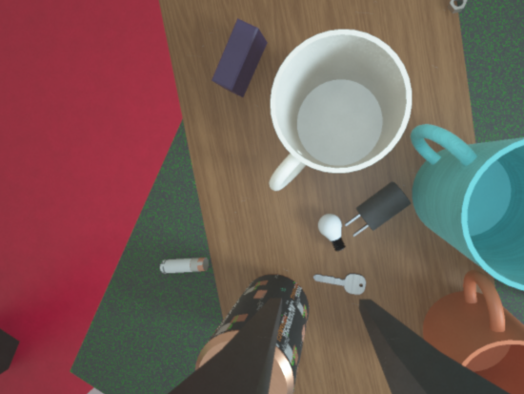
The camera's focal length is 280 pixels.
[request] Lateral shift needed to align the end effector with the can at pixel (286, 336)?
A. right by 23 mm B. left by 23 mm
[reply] B.
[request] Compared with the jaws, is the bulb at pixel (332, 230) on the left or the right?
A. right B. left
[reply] A.
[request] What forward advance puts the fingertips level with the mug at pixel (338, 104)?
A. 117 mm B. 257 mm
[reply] A.
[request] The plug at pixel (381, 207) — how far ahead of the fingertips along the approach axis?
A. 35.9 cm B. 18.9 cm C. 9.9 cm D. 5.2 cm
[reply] C.
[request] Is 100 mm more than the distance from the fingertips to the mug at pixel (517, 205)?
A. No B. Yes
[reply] A.
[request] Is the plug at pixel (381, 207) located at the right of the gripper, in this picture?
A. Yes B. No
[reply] A.
